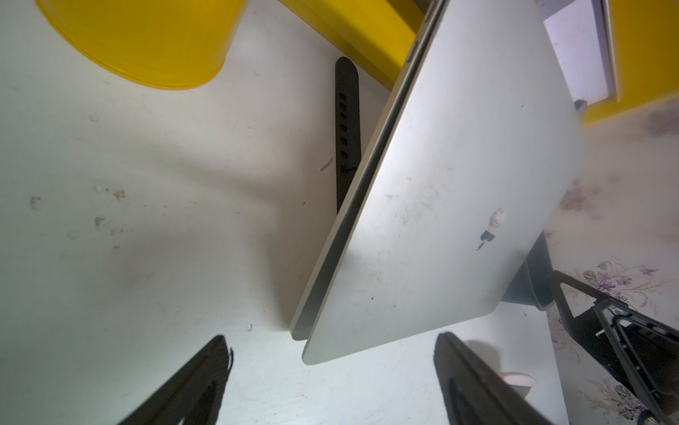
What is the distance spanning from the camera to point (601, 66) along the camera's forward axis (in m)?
0.28

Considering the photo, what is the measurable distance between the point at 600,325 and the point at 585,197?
53.3cm

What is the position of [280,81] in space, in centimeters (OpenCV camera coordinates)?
(-4.6, -10.1, 20.1)

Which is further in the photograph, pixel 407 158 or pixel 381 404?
pixel 381 404

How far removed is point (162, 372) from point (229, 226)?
76 mm

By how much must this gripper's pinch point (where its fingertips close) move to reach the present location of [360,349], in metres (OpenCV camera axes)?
(0.017, 0.040, 0.070)

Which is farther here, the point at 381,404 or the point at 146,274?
the point at 381,404

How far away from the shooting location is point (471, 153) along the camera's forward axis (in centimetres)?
14.1

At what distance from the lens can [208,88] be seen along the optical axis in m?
0.16

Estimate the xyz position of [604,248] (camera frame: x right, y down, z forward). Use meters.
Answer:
(0.673, 0.089, 0.593)

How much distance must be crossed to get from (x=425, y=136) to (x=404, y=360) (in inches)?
8.02

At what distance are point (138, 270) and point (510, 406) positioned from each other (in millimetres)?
157

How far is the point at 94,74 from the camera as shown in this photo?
124 mm

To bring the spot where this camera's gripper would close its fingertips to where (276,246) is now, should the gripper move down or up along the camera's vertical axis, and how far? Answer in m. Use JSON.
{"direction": "up", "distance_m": 0.026}

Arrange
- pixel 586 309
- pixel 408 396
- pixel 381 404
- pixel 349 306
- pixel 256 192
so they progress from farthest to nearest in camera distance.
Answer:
pixel 586 309
pixel 408 396
pixel 381 404
pixel 256 192
pixel 349 306

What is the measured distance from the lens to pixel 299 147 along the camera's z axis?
0.20 metres

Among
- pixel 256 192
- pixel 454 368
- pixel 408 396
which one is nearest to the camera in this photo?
pixel 454 368

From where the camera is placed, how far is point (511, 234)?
0.762ft

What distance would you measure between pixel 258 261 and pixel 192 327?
0.159 ft

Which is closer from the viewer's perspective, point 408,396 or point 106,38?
point 106,38

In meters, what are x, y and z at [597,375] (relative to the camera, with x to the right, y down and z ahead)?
(0.620, 0.367, 0.561)

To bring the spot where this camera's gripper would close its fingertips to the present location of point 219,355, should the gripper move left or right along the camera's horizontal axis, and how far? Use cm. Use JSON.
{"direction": "left", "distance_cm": 4.2}

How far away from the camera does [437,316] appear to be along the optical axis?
0.22 metres

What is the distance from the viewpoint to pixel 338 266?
0.12 meters

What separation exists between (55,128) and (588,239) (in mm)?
942

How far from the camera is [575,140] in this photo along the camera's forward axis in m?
0.23

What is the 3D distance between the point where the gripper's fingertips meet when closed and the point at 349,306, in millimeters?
43
